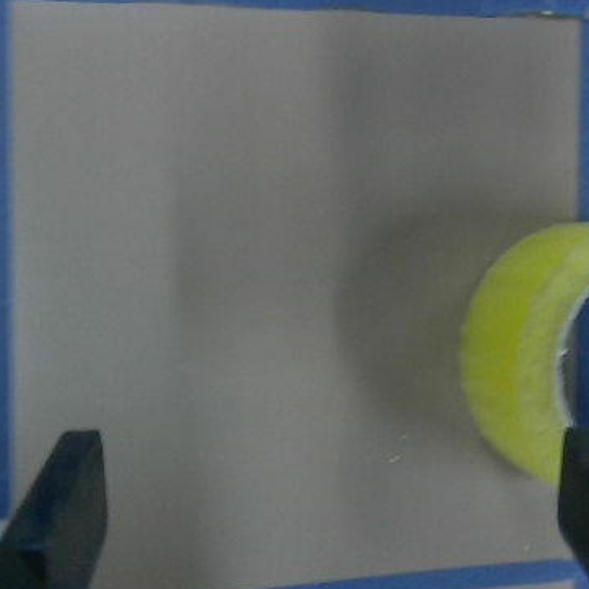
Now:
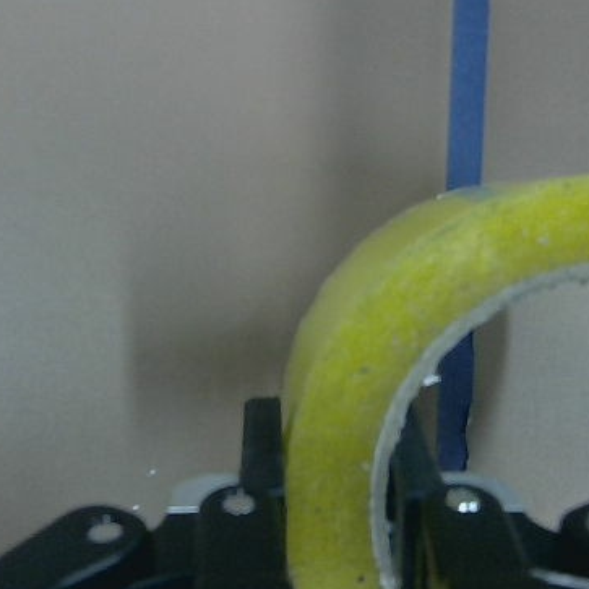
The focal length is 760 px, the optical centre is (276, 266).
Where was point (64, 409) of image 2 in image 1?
[357, 396]
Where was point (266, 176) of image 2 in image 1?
[469, 251]
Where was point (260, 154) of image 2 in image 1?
[465, 239]
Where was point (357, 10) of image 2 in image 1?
[519, 151]
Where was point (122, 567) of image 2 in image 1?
on the gripper
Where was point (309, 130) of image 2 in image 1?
[493, 223]
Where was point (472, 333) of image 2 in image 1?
out of view
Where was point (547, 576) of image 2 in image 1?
on the gripper
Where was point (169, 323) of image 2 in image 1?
[416, 342]
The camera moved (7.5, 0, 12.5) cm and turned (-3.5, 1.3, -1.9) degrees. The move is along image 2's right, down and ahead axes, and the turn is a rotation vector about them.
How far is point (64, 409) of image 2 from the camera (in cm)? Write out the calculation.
Match in image 1: (357, 396)
Lens distortion: small
Corrected for the turn = (357, 396) rotated by (3.5, -1.3, 1.9) degrees = (335, 351)
Parallax in x = 335 − 64 = 271 px
Pixels from centre = 335 − 276 = 59 px
Depth = (focal length × move right − pixels from centre × move ahead) ÷ parallax = (760 × 7.5 − 59 × 12.5) ÷ 271 = (5700 − 737.5) ÷ 271 = 4962.5 ÷ 271 = 18.3 cm
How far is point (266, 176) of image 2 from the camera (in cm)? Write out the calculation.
Match in image 1: (469, 251)
Lens distortion: small
Corrected for the turn = (469, 251) rotated by (3.5, -1.3, 1.9) degrees = (452, 211)
Parallax in x = 452 − 266 = 186 px
Pixels from centre = 452 − 276 = 176 px
Depth = (focal length × move right − pixels from centre × move ahead) ÷ parallax = (760 × 7.5 − 176 × 12.5) ÷ 186 = (5700 − 2200) ÷ 186 = 3500 ÷ 186 = 18.8 cm
